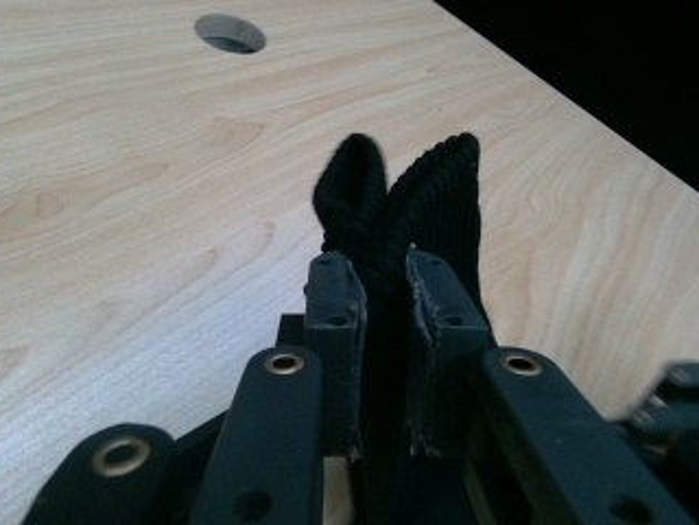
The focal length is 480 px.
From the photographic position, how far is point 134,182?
0.726 feet

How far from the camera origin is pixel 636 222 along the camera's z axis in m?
0.345

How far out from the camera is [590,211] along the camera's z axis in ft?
1.098

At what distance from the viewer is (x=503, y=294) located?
257mm

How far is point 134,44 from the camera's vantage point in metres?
0.285

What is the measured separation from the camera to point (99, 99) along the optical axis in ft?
0.809

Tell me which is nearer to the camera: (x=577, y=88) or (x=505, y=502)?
(x=505, y=502)

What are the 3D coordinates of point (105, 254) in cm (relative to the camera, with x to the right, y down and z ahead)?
(-10.2, -0.3, 19.4)

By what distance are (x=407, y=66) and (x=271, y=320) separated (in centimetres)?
26.6

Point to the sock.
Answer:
[433, 187]

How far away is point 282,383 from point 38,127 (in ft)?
0.738

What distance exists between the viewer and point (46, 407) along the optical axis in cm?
15.3

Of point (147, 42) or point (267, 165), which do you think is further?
point (147, 42)

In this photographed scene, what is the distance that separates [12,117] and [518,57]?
47.1cm

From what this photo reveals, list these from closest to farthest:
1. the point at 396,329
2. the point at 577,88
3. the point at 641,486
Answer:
the point at 641,486
the point at 396,329
the point at 577,88

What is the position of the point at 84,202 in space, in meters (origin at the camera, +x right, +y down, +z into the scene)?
(-0.118, -0.027, 0.205)

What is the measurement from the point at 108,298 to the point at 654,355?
0.909ft

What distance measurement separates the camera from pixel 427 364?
0.263ft
